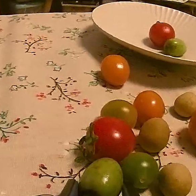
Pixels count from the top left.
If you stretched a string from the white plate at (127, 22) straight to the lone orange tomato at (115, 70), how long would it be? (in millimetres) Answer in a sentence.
A string stretched from the white plate at (127, 22) to the lone orange tomato at (115, 70) would measure 157 mm.
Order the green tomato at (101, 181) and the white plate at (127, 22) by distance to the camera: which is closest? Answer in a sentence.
Of the white plate at (127, 22) and the green tomato at (101, 181), the one nearer the lens is the green tomato.
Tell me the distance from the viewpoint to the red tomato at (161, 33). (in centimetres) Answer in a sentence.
From where the picture was taken, the red tomato at (161, 33) is about 33.7 cm away.
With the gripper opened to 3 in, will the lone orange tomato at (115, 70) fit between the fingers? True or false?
true
